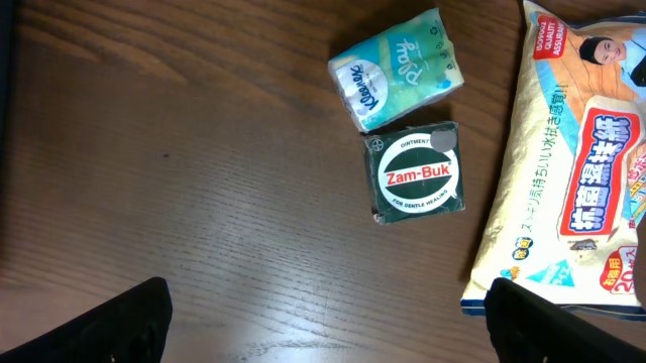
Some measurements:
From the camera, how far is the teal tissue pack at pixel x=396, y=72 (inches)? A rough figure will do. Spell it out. eight inches
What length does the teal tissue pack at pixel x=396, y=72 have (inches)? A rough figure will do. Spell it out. three inches
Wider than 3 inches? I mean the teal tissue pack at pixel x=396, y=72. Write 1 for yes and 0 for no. 0
